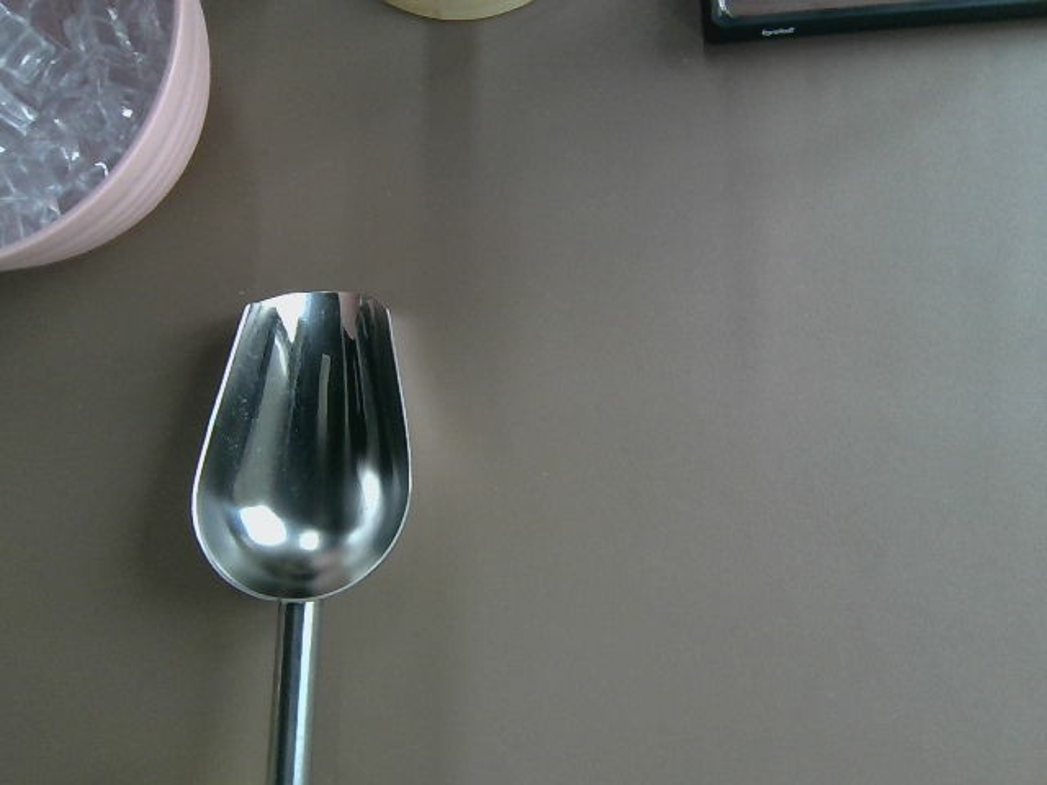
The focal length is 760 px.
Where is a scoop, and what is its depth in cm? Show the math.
Pixel: (303, 473)
Endpoints: (193, 508), (383, 555)
Size in pixels = √((383 − 193)² + (555 − 508)²) = 196 px
True size ≈ 8.7 cm
Depth = focal length × true size ÷ size in pixels = 760 × 8.7 ÷ 196 = 33.7 cm
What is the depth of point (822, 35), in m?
0.374
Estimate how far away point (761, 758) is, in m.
0.359
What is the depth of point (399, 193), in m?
0.380
